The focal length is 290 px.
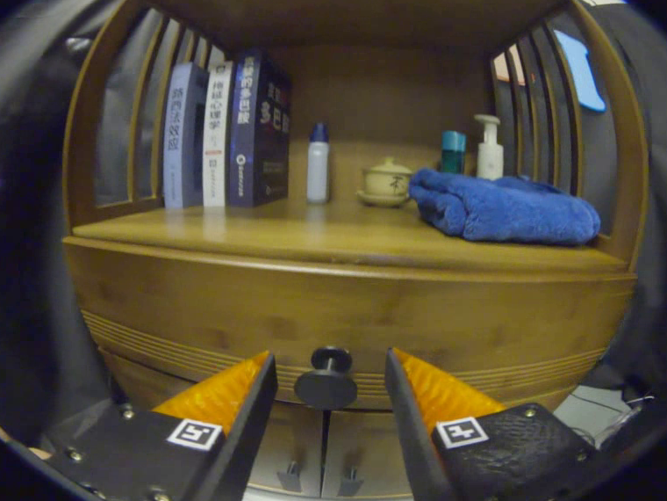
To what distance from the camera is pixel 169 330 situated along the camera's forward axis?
7.63 inches

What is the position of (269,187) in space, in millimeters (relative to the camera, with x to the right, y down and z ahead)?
(-96, -108, 418)

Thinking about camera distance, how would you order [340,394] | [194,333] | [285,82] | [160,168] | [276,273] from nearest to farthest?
1. [340,394]
2. [276,273]
3. [194,333]
4. [160,168]
5. [285,82]

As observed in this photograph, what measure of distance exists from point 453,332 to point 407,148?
0.410 m

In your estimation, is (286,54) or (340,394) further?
(286,54)

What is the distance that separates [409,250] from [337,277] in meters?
0.051

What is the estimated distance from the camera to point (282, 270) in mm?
167

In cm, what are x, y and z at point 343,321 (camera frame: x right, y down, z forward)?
(0.6, 5.0, 17.2)

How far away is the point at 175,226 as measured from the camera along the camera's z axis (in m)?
0.230

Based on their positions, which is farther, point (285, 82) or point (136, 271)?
point (285, 82)

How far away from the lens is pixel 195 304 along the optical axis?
0.181 metres

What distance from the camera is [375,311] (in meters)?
0.168

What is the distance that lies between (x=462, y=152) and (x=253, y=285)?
384 mm

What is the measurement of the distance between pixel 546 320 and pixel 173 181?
1.469 ft

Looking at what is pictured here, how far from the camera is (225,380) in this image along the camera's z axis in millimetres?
109

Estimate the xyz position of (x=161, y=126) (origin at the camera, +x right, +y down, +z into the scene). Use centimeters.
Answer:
(-23.9, -19.7, 31.2)

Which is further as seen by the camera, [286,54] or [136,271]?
[286,54]

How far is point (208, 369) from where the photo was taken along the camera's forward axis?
0.197 metres

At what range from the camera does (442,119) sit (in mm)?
448

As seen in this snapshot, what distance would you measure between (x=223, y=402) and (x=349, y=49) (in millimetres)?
614

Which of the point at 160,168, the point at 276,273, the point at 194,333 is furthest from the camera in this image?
the point at 160,168

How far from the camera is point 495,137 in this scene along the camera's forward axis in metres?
0.375

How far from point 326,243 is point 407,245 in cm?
5.6
